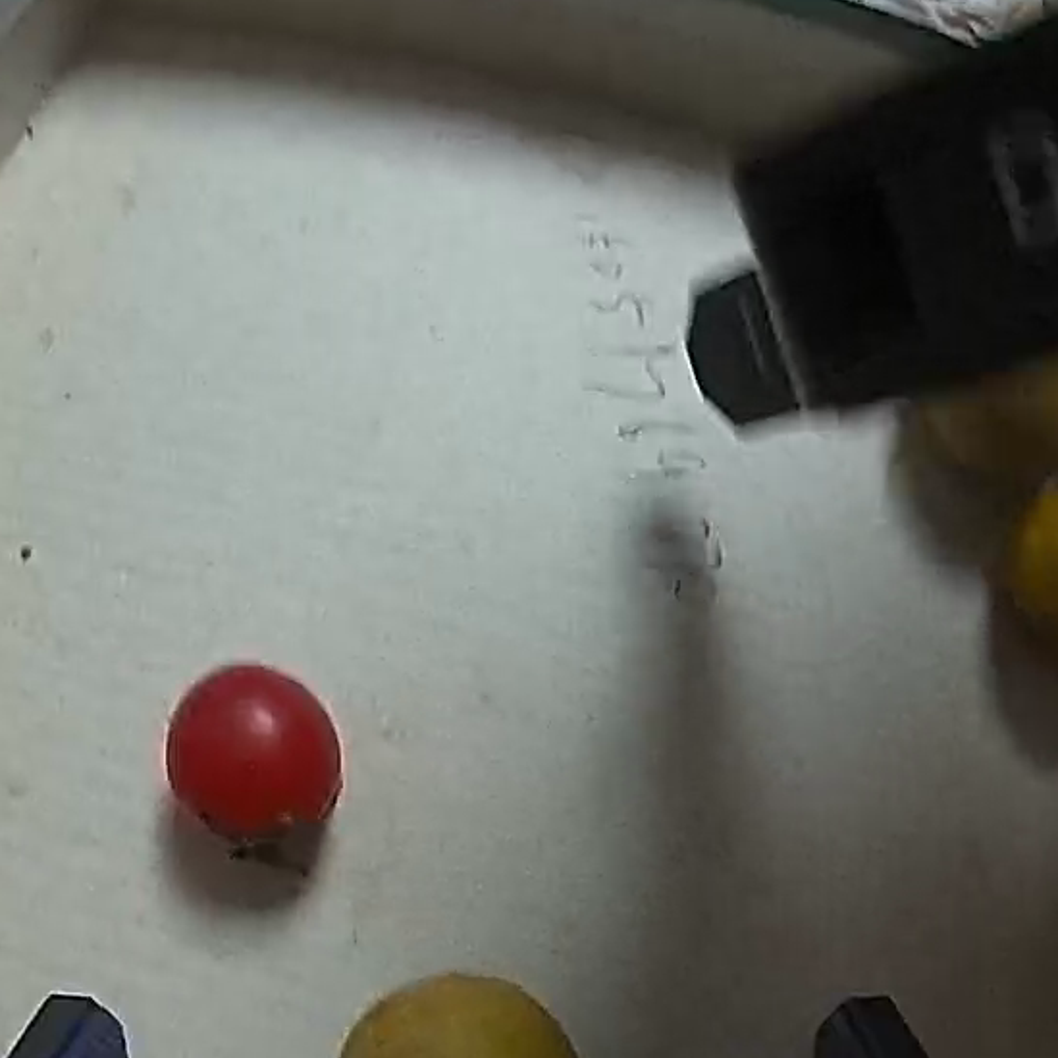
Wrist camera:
If the image is split into two equal columns numbered 0 and 1 from the left, which holds the red tomato located at (251, 750), column 0 or column 1?
Answer: Column 0
Panning which way, right or left, would carry the red tomato located at (251, 750) out of view before it ever reaches the centre?
Answer: Right
